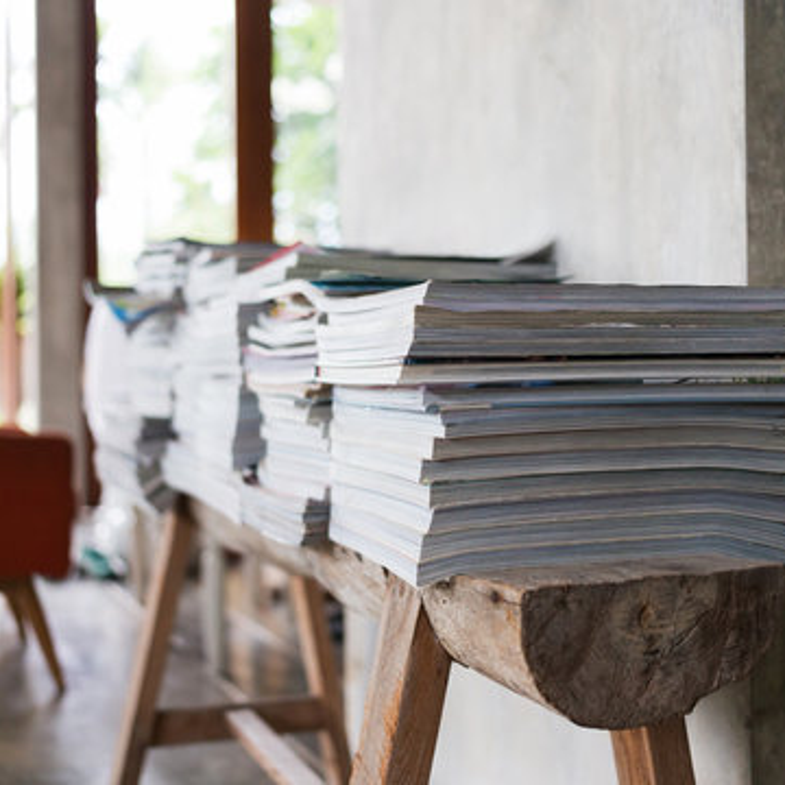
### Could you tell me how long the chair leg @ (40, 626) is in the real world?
0.8 ft

